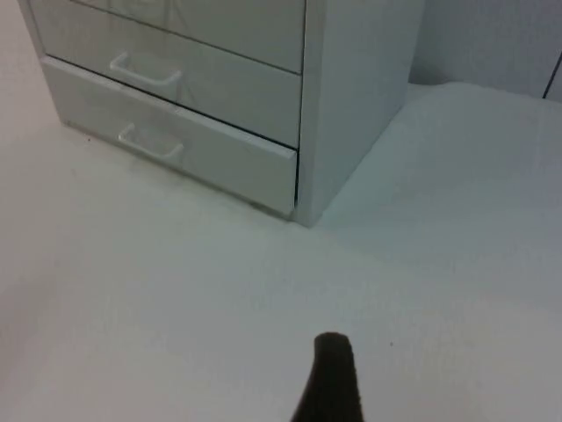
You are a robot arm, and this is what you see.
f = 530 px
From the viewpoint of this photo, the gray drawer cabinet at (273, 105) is 457 mm away.
